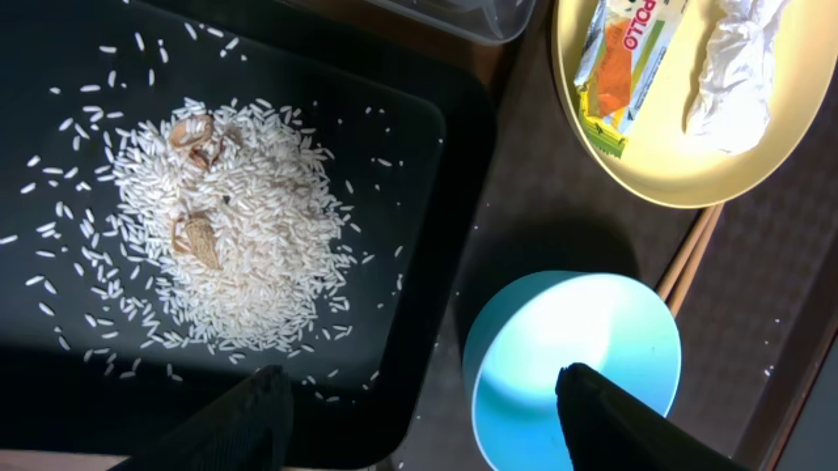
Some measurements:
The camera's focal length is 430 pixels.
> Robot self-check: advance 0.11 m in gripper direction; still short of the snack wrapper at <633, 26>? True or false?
true
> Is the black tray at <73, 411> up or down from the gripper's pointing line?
down
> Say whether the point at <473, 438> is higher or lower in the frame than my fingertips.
lower
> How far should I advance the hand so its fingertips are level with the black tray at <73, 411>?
2.2 in
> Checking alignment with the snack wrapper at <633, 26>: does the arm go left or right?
right
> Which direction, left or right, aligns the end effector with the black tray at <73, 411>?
left
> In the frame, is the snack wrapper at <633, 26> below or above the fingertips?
above
